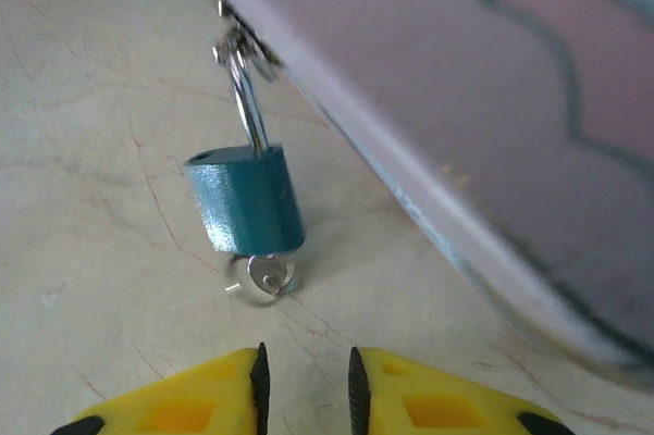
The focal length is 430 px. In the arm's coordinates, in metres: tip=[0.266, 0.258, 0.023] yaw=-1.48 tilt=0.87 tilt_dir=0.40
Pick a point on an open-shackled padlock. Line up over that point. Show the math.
Open-shackled padlock: at (242, 183)
Spot straight below the gripper: (325, 370)
Error right in the picture ~ -0.009 m
Error up in the picture ~ 0.038 m
Picture right, in the arm's axes = (cos(yaw), sin(yaw)) = (cos(-1.48), sin(-1.48)) = (0.091, -0.996)
Picture up, in the arm's axes = (-sin(yaw), cos(yaw)) = (0.996, 0.091)
Move = error right * picture right + error up * picture up = -0.009 * (0.091, -0.996) + 0.038 * (0.996, 0.091) = (0.037, 0.012) m
Goal = tip + move = (0.266, 0.258) + (0.037, 0.012) = (0.303, 0.270) m
Distance to move = sqrt(0.037**2 + 0.012**2) = 0.039 m
Lined up before moving (within 0.02 m)? 0.039 >= 0.02, so no
